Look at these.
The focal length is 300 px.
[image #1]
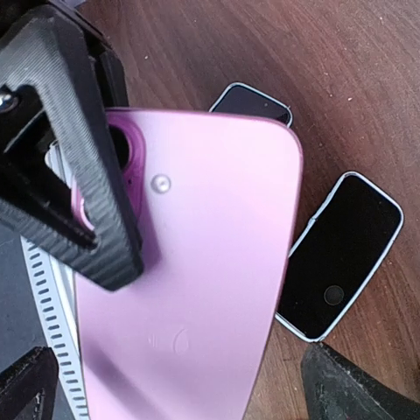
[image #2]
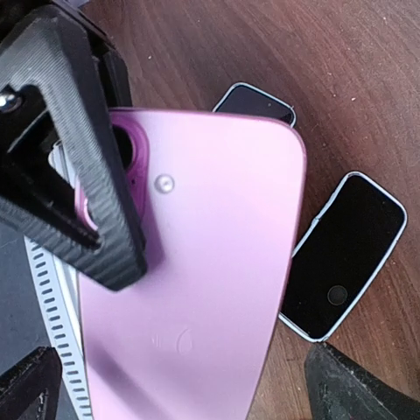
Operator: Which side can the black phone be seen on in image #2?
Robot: right
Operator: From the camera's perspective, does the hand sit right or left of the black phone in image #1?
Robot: left
